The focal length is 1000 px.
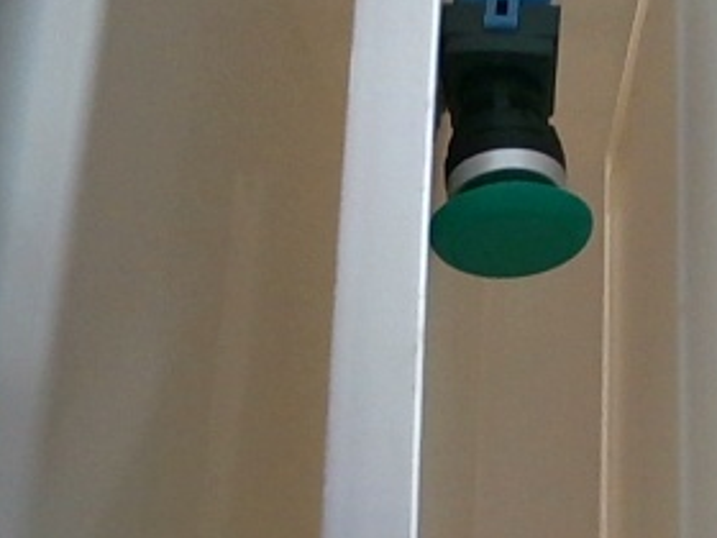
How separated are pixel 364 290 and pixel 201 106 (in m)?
0.132

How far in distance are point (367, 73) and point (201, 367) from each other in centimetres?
13.1

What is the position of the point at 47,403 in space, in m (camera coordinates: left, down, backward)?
(0.053, 0.023, -0.173)

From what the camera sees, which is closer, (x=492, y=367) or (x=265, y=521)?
(x=265, y=521)

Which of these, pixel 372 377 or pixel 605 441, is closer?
pixel 372 377

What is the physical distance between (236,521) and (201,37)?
0.435ft

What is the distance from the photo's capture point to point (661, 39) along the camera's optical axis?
0.304 meters

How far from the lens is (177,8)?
9.19 inches

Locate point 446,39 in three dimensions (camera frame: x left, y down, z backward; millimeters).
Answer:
(-21, -54, -235)

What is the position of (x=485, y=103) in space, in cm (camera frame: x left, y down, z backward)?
(-3.0, -3.9, -23.5)

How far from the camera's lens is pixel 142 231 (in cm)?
21.5

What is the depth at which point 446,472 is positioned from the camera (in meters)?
0.409

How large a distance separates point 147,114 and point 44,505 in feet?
0.282

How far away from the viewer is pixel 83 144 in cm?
18.6

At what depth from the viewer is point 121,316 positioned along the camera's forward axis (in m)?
0.206

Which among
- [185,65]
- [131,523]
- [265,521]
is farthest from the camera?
[265,521]

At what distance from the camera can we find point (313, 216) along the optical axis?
35.6cm

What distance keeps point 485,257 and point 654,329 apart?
11.9 centimetres

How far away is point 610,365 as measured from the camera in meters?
0.414

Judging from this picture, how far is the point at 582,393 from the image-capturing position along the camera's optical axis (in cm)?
42.6

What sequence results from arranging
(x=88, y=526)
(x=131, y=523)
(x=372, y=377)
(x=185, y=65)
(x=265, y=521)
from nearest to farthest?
(x=372, y=377) < (x=88, y=526) < (x=131, y=523) < (x=185, y=65) < (x=265, y=521)

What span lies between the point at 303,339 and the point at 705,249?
0.524 feet
